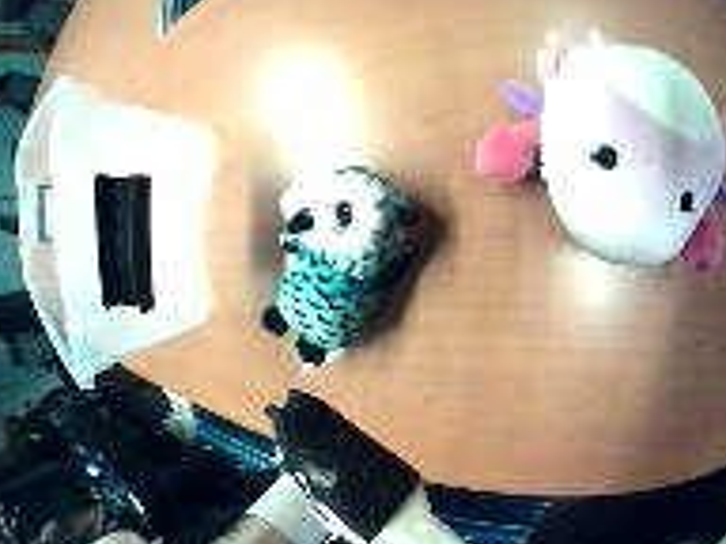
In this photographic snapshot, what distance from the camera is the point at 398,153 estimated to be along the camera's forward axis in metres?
0.214

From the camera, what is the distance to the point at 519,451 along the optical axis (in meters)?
0.211

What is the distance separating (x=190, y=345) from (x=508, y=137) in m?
0.439

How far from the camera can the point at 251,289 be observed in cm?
29.4

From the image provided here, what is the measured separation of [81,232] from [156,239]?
0.075 meters

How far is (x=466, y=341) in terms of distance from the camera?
8.59 inches

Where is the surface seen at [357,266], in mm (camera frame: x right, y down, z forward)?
(-3, -4, 179)

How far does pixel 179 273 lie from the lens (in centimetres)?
26.1

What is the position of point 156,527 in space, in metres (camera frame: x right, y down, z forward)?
(-0.502, 0.693, 0.445)

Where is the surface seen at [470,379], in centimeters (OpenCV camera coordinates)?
(9.0, 8.5, 22.1)

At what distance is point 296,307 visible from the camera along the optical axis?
7.69 inches

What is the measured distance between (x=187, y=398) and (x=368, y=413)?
1.125 ft

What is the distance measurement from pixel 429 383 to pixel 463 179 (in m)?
0.163

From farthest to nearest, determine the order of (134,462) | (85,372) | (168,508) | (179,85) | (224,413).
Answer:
(134,462), (168,508), (224,413), (179,85), (85,372)

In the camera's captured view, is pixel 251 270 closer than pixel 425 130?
No

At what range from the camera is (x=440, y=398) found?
233 mm

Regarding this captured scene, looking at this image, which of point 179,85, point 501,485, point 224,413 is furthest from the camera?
point 224,413

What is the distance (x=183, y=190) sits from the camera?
0.245 meters

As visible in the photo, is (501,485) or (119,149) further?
(501,485)

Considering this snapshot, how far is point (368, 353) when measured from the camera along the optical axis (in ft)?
0.827

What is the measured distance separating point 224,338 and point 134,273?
16.6cm

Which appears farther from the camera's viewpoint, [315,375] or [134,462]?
[134,462]

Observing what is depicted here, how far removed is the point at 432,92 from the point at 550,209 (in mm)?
117
